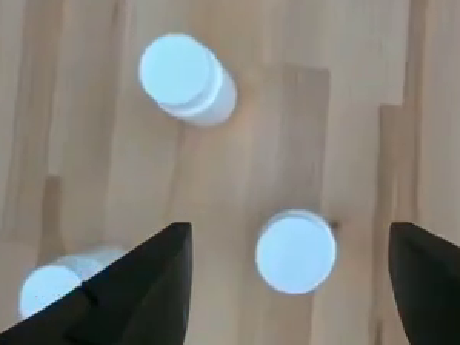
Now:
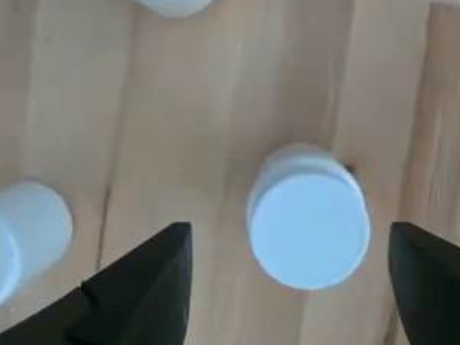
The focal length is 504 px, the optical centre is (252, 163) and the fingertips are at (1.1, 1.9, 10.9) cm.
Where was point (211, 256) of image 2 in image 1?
[240, 297]
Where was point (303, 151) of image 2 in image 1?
[297, 213]
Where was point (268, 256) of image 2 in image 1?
[271, 272]
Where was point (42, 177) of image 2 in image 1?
[117, 242]
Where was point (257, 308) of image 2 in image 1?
[274, 332]
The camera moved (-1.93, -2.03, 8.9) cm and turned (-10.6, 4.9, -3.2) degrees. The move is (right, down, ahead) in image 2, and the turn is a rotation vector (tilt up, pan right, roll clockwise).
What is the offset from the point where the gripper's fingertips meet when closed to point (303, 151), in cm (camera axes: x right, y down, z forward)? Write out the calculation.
In image 1: (297, 213)
Lens distortion: small
Corrected for the turn = (297, 213) rotated by (10.6, -4.9, 3.2) degrees = (253, 121)
Parallax in x = 253 - 303 = -50 px
Pixels from centre = 253 - 252 = 1 px
Depth = (focal length * move right - pixels from centre * move ahead) / parallax = (504 * (-1.93) - 1 * 8.9) / (-50) = (-972.72 - 8.9) / (-50) = -981.62 / (-50) = 19.6 cm
Right of the camera = (x - centre x) * depth / focal length = (303 - 252) * 19.6 / 504 = 2.0 cm
Down from the camera = (y - centre y) * depth / focal length = (151 - 163) * 19.6 / 504 = -0.5 cm
Offset = (right, down, depth) - fingertips = (2.0, -0.5, 19.6) - (1.1, 1.9, 10.9) = (0.9, -2.4, 8.7) cm
Between the fingers? no
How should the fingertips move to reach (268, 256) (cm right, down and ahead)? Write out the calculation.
In image 1: (271, 272)
Lens distortion: small
Corrected for the turn = (271, 272) rotated by (10.6, -4.9, 3.2) degrees = (224, 177)
Parallax in y = 177 - 256 = -79 px
Pixels from centre = 177 - 163 = 14 px
Depth = (focal length * move down - pixels from centre * move ahead) / parallax = (504 * (-2.03) - 14 * 8.9) / (-79) = (-1023.12 - 124.6) / (-79) = -1147.72 / (-79) = 14.5 cm
Right of the camera = (x - centre x) * depth / focal length = (268 - 252) * 14.5 / 504 = 0.5 cm
Down from the camera = (y - centre y) * depth / focal length = (256 - 163) * 14.5 / 504 = 2.7 cm
Offset = (right, down, depth) - fingertips = (0.5, 2.7, 14.5) - (1.1, 1.9, 10.9) = (-0.6, 0.8, 3.6) cm
Between the fingers? no
